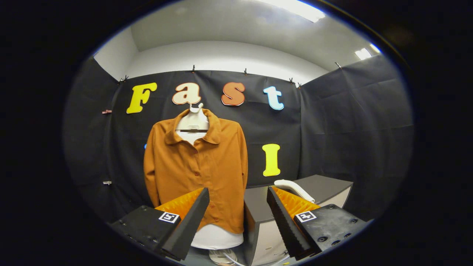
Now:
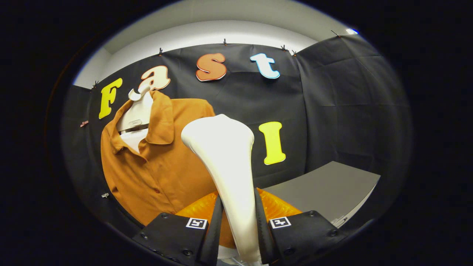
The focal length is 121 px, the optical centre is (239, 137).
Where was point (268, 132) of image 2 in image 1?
[268, 151]
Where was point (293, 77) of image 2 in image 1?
[295, 109]
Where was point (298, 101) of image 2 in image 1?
[295, 129]
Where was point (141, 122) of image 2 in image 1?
[198, 127]
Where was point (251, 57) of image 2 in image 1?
[264, 90]
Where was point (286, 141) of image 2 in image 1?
[282, 160]
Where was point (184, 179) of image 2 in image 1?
[220, 166]
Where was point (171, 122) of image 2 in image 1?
[219, 131]
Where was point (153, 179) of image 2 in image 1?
[198, 165]
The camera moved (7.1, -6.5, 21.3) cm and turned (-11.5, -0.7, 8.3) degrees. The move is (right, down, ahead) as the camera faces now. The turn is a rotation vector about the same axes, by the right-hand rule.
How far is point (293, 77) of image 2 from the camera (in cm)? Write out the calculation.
Same point in image 1: (295, 109)
Lens distortion: too large to triangulate
Estimated depth ~ 81.3 cm
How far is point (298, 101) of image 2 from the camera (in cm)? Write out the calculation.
Same point in image 1: (295, 129)
Lens distortion: too large to triangulate
Estimated depth ~ 83.7 cm
